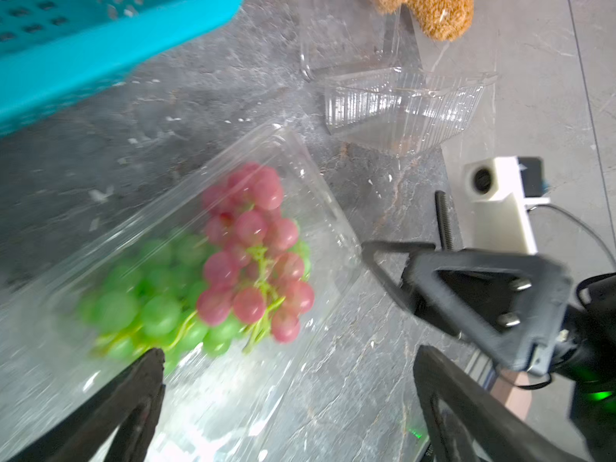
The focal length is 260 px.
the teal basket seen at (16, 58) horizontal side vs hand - left
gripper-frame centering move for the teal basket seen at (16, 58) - left by 7.9 centimetres, then up by 9.4 centimetres
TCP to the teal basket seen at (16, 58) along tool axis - 2.3 centimetres
